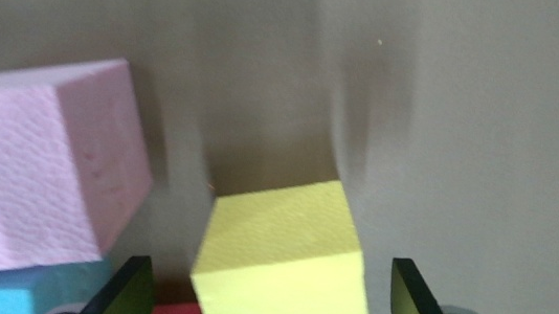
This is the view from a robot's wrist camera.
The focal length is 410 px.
[request] How would the gripper need to translate, in its own coordinates, for its tips to touch the pink block at 56,178?
A. 6.5 centimeters right, then 5.0 centimeters down, then 3.4 centimeters back
B. 6.5 centimeters left, then 5.0 centimeters up, then 3.4 centimeters back
C. 6.5 centimeters right, then 5.0 centimeters up, then 3.4 centimeters back
D. 6.5 centimeters left, then 5.0 centimeters down, then 3.4 centimeters back
[reply] B
[request] How far away does the yellow block at 278,270 sit from the point where this was shot?
A. 6.1 centimeters
B. 13.2 centimeters
[reply] B
[request] What left/right and up/down correction puts the yellow block at 278,270 dead ahead of the jaws, in centimeters?
[reply] 0.4 centimeters right, then 1.8 centimeters up
[request] How far into the scene is the light blue block at 6,301, counting from the camera?
A. 138.0 centimeters
B. 64.2 centimeters
C. 13.9 centimeters
D. 29.8 centimeters
[reply] C
